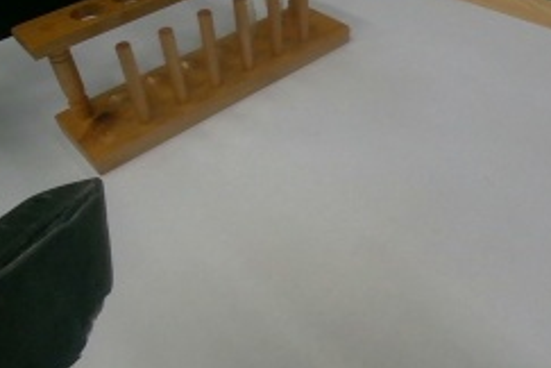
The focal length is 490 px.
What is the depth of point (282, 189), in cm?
31.1
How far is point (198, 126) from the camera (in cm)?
36.1
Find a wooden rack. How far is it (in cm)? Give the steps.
Pixel: (121, 121)
Opposite edges: (66, 96), (307, 2)
Size in the image = √((307 - 66)² + (96 - 2)²) = 259 px
Actual size ≈ 19.9 cm
Depth = focal length × actual size / size in the image = 490 × 19.9 / 259 = 37.6 cm
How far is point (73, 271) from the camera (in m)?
0.074
